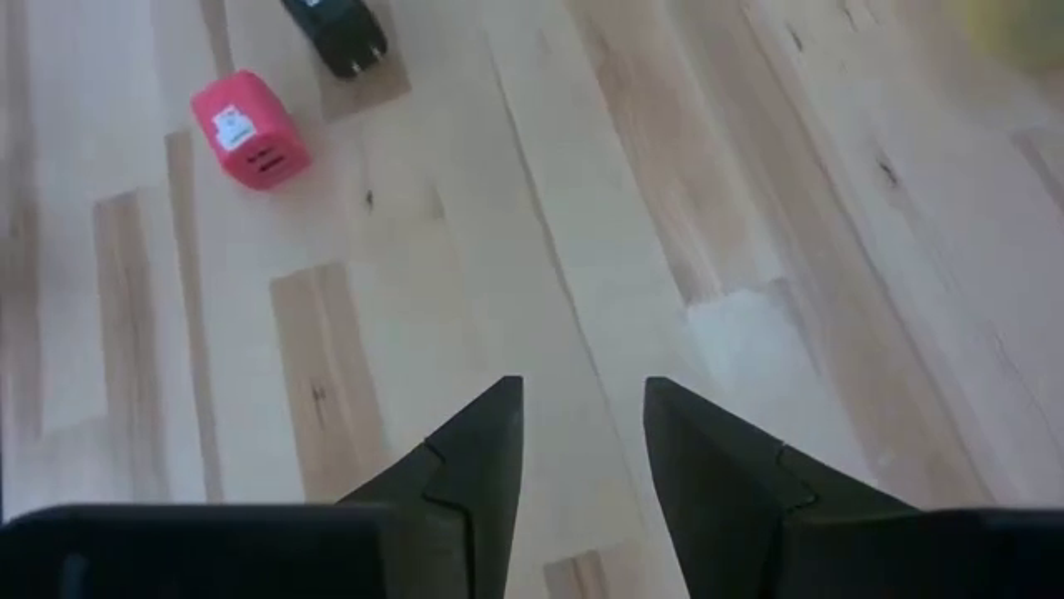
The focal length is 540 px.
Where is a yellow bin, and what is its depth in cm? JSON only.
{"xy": [1014, 25], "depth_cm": 23.6}
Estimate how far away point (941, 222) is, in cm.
22.3
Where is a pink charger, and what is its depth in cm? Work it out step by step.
Position in the image: (245, 122)
Edge pixels: (215, 150), (287, 112)
Span in pixels = sqrt((287 - 215)^2 + (150 - 112)^2) = 81 px
True span: about 3.7 cm
Depth = focal length * true span / span in pixels = 540 * 3.7 / 81 = 24.7 cm
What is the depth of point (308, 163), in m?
0.269
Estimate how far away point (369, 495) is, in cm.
6.1
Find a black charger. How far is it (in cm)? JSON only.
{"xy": [344, 44], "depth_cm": 25.8}
